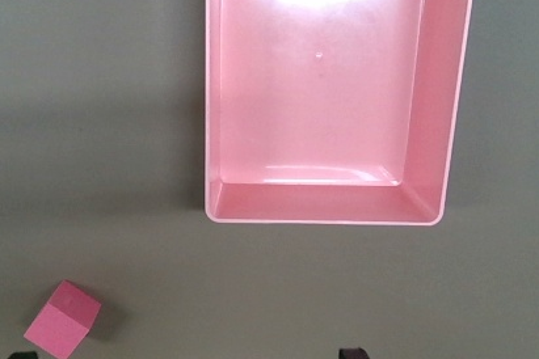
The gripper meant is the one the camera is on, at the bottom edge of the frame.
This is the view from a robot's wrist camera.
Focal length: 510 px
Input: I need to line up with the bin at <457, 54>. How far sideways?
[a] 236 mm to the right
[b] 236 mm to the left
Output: a
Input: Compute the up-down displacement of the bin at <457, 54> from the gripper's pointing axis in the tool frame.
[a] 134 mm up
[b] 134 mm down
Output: a
